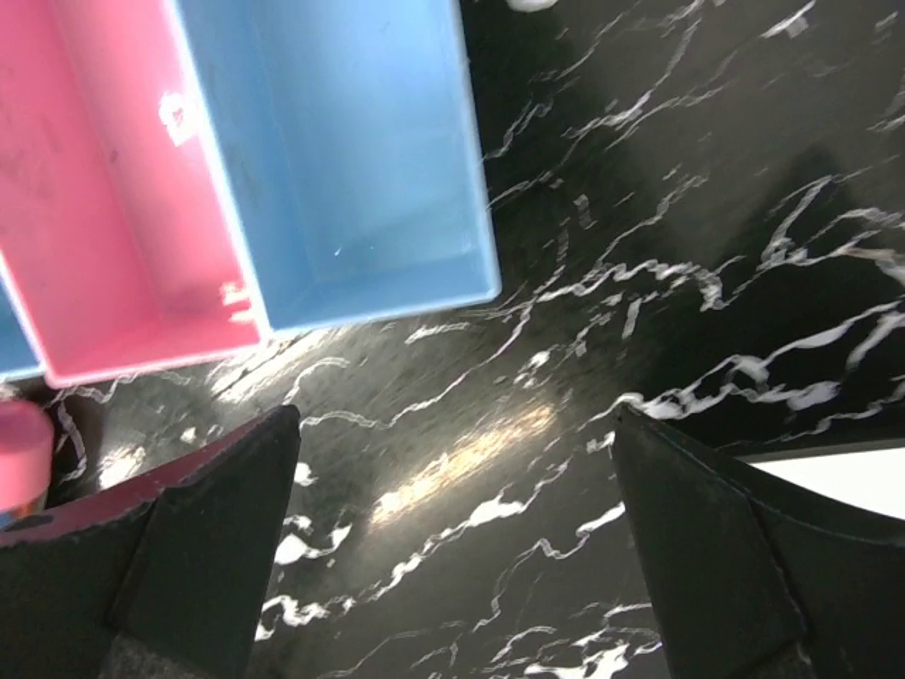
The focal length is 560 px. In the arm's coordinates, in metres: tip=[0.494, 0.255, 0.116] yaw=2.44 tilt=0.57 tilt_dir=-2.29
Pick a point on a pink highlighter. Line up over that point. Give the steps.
Pink highlighter: at (26, 430)
Going straight down, the gripper lands at: (451, 320)
Error right in the picture ≈ -0.191 m
Error up in the picture ≈ -0.046 m
Picture right, in the arm's axes = (cos(yaw), sin(yaw)) = (cos(2.44), sin(2.44)) = (-0.764, 0.645)
Picture up, in the arm's axes = (-sin(yaw), cos(yaw)) = (-0.645, -0.764)
Move = error right × picture right + error up × picture up = -0.191 × (-0.764, 0.645) + (-0.046) × (-0.645, -0.764) = (0.176, -0.088) m
New position = tip + move = (0.494, 0.255) + (0.176, -0.088) = (0.670, 0.167) m
Length of the move = √(0.176² + (-0.088)²) = 0.197 m
Lined up already (within 0.02 m)? 0.197 ≥ 0.02, so no
